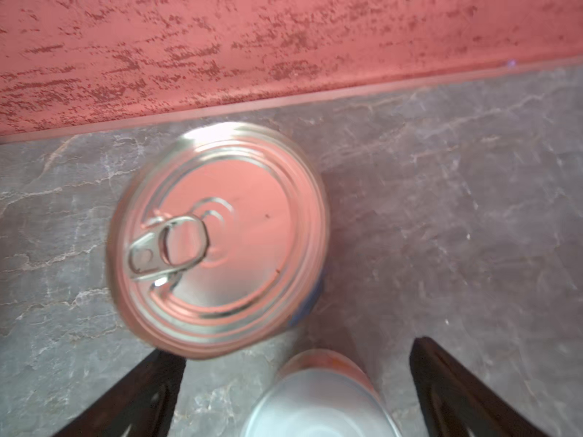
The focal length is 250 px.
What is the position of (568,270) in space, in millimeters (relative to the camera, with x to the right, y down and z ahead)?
(194, 34, 170)

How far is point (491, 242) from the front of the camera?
0.598ft

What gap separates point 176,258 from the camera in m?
0.092

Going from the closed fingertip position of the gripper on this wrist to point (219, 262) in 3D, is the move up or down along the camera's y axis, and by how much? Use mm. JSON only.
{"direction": "up", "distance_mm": 34}

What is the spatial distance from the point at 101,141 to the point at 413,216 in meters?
0.320

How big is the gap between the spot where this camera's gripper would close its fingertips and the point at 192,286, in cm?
4.6

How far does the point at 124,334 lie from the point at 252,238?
174mm

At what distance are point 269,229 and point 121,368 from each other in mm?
183

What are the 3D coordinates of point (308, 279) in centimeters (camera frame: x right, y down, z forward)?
(0.6, 1.9, 8.2)

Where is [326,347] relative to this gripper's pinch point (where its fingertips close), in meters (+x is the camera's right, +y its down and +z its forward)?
(0.023, 0.036, 0.078)

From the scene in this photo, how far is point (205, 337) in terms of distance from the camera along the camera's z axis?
0.082 m

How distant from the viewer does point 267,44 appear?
9.04 inches

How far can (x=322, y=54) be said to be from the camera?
24.1cm

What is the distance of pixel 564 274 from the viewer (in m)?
0.169

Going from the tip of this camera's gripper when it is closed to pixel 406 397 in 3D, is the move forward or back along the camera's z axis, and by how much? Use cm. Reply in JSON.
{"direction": "forward", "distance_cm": 6.2}

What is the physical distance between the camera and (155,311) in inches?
3.40

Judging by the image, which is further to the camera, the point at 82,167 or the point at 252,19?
the point at 82,167

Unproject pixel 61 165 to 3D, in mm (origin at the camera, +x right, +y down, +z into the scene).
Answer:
(-245, -52, 261)

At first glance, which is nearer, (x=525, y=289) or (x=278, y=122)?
(x=525, y=289)

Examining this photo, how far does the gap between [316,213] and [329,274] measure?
11.1 cm

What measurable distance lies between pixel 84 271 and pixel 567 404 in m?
0.359

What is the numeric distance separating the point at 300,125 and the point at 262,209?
169mm

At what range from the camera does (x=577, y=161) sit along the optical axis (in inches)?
7.62

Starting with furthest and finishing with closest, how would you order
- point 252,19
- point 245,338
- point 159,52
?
point 159,52
point 252,19
point 245,338

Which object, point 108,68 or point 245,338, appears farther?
point 108,68

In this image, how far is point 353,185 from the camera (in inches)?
8.32

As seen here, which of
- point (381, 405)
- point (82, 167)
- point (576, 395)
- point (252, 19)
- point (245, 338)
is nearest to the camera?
point (245, 338)
